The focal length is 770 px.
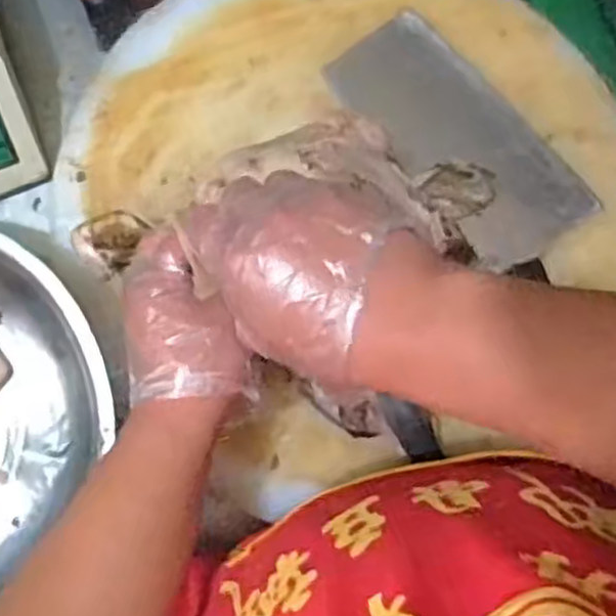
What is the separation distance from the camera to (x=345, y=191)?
371mm

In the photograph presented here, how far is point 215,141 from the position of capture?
0.59 m

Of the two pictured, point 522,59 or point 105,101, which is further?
point 522,59

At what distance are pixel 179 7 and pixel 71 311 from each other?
27.0 centimetres

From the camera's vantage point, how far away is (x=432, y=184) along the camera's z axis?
58.1 cm

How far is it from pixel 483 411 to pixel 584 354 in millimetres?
44

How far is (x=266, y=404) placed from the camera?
564 millimetres

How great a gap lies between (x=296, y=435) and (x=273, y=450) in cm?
1.9

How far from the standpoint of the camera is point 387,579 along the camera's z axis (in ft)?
1.15

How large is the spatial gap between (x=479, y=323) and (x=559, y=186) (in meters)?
0.33

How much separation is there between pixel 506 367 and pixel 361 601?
0.11 metres

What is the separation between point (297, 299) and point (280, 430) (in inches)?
9.25

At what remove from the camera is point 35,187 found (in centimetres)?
57.9

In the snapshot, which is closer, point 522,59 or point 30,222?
point 30,222

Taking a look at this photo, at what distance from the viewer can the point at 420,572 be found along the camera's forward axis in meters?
0.35

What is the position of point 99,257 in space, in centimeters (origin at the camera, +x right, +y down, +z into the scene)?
(-14.0, -3.4, 50.0)

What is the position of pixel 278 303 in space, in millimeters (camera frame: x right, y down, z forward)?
(-15, -3, 351)

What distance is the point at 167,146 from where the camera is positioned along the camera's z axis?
0.58 metres

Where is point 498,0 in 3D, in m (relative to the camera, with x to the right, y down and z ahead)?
(0.153, -0.252, 0.632)

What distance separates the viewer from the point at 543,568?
0.34m
